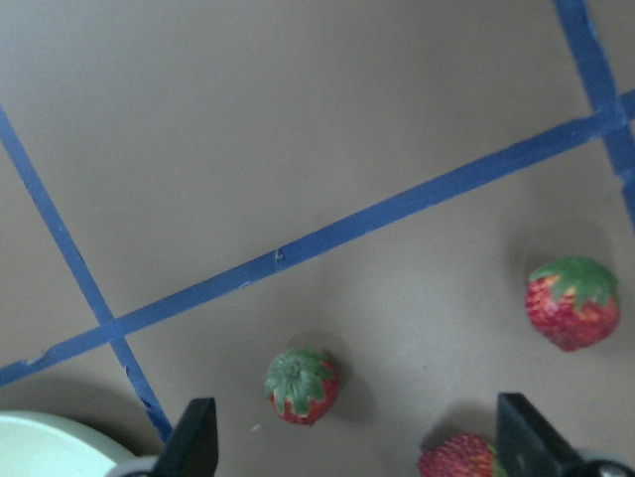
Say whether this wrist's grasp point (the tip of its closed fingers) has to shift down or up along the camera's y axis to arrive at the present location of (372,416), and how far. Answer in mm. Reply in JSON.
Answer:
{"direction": "down", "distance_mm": 22}

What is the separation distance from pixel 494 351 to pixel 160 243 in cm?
15.4

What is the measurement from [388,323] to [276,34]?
12.6 centimetres

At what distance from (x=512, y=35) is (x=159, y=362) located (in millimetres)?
208

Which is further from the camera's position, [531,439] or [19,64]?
[19,64]

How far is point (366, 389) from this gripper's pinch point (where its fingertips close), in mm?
47

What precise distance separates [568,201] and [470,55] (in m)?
0.065

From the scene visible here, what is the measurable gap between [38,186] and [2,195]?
0.077ft

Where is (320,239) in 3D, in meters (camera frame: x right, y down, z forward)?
(0.001, 0.000, 0.195)

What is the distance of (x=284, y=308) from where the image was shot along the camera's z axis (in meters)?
0.206

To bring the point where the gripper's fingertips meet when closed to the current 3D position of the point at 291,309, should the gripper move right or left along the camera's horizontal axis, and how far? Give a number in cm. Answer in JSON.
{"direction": "left", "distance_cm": 2.5}

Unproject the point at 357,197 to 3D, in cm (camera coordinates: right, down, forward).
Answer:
(1.6, -1.7, 18.7)

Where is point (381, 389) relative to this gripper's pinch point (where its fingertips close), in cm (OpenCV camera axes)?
(1.5, 0.8, 4.4)

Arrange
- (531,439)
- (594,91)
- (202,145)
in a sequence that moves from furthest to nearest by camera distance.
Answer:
(202,145) > (594,91) > (531,439)

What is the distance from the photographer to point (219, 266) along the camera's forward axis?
0.208m

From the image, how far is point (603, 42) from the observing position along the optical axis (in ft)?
0.515

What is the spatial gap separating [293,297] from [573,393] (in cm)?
12.2

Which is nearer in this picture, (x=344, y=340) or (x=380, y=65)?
(x=380, y=65)

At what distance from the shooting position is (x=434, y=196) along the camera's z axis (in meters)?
0.180

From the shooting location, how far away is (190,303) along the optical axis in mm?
216

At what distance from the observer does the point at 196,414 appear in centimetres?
13.2

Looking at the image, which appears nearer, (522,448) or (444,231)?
(522,448)

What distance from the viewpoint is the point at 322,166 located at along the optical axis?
0.188m

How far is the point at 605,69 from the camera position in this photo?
0.159m

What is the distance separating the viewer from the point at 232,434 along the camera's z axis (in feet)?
0.743

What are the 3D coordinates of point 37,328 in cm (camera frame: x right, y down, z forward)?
(-14.7, 4.6, 24.0)

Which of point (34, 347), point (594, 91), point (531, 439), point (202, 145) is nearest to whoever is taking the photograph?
point (531, 439)
